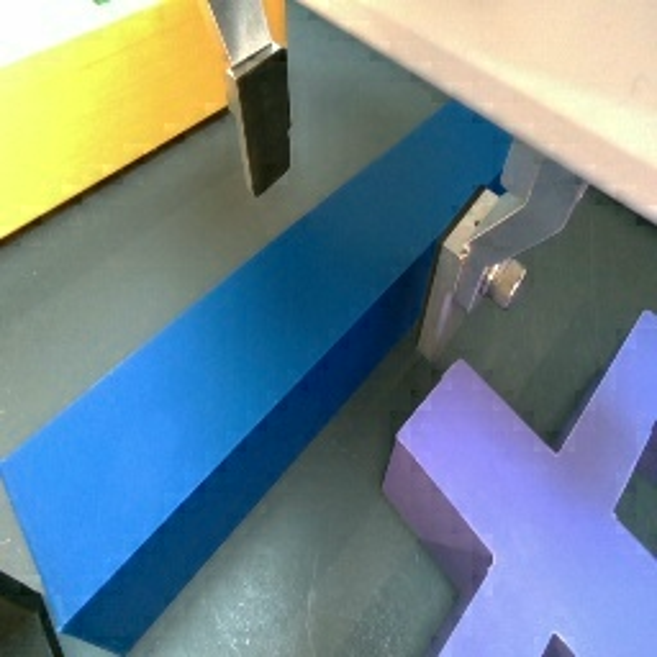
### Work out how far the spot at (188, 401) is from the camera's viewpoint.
Depth: 11 centimeters.

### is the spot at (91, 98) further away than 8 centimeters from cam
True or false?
true

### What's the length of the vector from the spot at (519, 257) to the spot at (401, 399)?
The distance is about 9 centimeters.

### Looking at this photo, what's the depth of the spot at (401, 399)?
Estimated at 15 centimeters.

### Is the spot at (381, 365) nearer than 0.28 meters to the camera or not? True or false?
true

